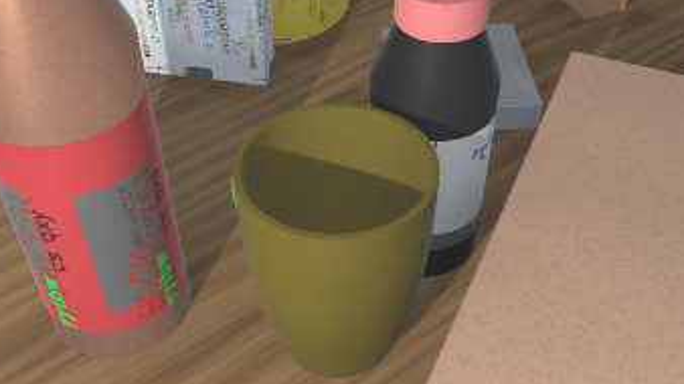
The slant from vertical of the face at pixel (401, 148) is 1 deg.
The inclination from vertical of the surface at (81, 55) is 22 deg.
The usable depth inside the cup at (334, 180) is 7.8cm.
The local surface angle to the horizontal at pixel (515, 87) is 0 deg.
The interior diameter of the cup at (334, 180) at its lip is 5.8cm.
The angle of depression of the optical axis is 42 deg.
